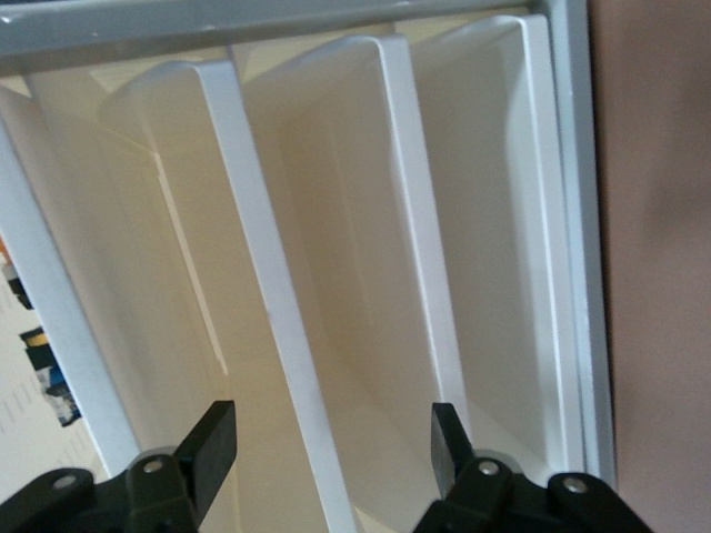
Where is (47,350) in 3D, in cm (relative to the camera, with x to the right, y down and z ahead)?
(-11.2, 2.8, 15.4)

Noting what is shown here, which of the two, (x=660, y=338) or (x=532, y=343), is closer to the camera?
(x=660, y=338)

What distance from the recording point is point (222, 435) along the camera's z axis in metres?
0.142

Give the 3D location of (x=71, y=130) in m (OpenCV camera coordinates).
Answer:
(-0.117, -0.057, 0.174)

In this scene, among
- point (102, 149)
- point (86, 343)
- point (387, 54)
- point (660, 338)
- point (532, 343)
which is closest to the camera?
point (86, 343)

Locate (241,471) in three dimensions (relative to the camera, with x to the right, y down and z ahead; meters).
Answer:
(-0.088, 0.150, 0.320)

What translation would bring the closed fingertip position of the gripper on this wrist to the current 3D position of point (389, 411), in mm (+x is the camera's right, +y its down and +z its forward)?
(34, 47, 172)

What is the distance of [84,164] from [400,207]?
13.5 centimetres

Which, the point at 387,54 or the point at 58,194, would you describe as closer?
the point at 58,194

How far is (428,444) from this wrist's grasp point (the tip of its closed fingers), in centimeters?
11.9

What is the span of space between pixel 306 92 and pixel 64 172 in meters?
0.145

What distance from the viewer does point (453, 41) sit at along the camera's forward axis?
20.0 centimetres

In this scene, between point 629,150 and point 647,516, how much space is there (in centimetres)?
19.1

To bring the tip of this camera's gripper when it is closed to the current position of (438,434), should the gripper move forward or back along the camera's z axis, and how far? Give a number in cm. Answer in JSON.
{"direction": "back", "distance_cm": 2.7}

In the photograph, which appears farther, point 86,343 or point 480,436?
point 480,436

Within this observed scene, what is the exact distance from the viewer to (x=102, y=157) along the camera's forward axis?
217 mm

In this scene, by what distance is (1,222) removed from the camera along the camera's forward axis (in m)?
0.118

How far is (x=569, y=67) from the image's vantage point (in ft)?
0.602

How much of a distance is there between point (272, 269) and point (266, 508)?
0.201 meters

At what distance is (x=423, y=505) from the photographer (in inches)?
10.35

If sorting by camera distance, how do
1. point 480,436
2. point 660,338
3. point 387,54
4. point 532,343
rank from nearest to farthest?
point 387,54, point 660,338, point 532,343, point 480,436

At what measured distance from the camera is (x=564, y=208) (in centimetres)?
20.3

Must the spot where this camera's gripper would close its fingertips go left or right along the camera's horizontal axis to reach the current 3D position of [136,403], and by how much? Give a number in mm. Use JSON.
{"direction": "left", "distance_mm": 69}

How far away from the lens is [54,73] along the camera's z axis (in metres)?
0.140

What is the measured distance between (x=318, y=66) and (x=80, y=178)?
0.109 m

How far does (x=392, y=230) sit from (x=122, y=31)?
0.130m

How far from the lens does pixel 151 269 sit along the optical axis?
0.860 feet
